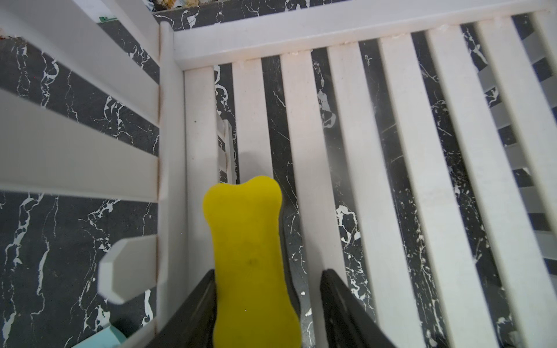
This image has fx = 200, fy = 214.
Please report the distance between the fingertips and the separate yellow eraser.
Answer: The fingertips are 1.9 centimetres from the separate yellow eraser.
